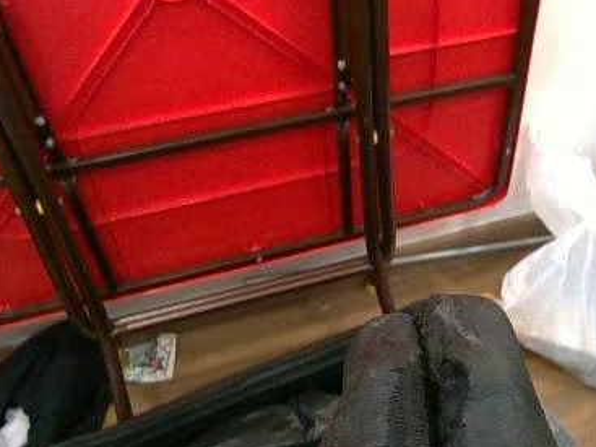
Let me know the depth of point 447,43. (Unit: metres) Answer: 0.816 m
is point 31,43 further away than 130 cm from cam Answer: No
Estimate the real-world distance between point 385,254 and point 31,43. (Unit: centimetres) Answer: 49.9 cm
